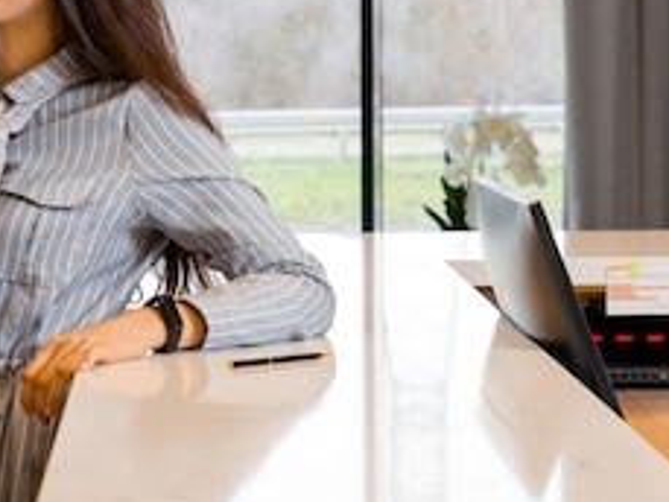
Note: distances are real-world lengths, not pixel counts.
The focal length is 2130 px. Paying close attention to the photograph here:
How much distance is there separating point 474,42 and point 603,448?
5173 mm

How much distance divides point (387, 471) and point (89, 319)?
58 centimetres

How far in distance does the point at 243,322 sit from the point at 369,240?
1.43 metres

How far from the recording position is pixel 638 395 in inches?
143

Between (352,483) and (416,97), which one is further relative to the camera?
(416,97)

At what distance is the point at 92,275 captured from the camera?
2157mm

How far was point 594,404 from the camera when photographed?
77.1 inches

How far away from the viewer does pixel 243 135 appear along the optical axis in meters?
7.03

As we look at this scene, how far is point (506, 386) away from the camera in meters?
2.07

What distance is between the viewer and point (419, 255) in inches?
132

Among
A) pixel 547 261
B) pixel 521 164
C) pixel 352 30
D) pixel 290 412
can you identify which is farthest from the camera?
pixel 352 30

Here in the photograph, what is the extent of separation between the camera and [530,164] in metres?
5.56

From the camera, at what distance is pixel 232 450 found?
1.74 metres

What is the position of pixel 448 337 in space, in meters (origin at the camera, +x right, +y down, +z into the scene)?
(0.13, 0.10, 2.38)

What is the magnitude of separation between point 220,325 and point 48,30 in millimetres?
366

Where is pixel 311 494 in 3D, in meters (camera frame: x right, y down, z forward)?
(-0.02, 0.18, 1.59)

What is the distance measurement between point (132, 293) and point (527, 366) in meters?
0.42

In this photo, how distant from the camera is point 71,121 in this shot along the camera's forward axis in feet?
7.11

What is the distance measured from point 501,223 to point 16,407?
735 millimetres

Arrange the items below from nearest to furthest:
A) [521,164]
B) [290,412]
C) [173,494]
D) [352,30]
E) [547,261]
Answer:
1. [173,494]
2. [290,412]
3. [547,261]
4. [521,164]
5. [352,30]

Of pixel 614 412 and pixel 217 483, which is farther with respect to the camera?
pixel 614 412

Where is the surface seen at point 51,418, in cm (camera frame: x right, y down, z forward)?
(-27, 16, 201)

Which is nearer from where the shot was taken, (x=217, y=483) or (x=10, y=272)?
(x=217, y=483)
